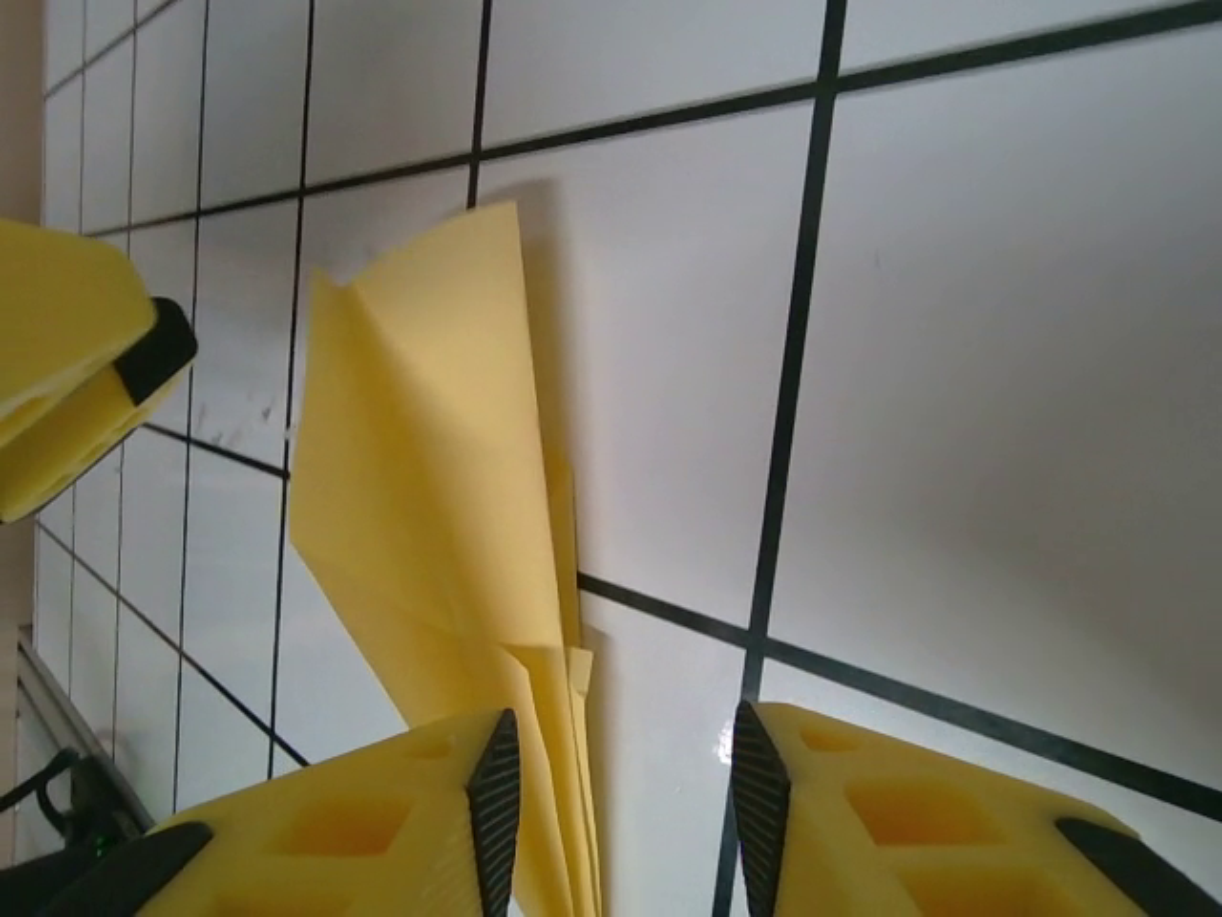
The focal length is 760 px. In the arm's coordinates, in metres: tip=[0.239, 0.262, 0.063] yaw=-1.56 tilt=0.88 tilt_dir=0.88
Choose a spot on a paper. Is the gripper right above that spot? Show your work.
Paper: at (430, 514)
Going straight down, the gripper lands at: (830, 671)
Gap right in the image ≈ -0.102 m
Gap up in the image ≈ 0.028 m
Image right, in the arm's axes = (cos(yaw), sin(yaw)) = (cos(-1.56), sin(-1.56)) = (0.011, -1.000)
Image up, in the arm's axes = (-sin(yaw), cos(yaw)) = (1.000, 0.011)
Move = gap right · image right + gap up · image up = -0.102 · (0.011, -1.000) + 0.028 · (1.000, 0.011) = (0.027, 0.102) m
Target = tip + move = (0.239, 0.262) + (0.027, 0.102) = (0.266, 0.364) m
Length of the move = √(0.027² + 0.102²) = 0.106 m
Lined up (within 0.02 m)? 0.106 ≥ 0.02, so no
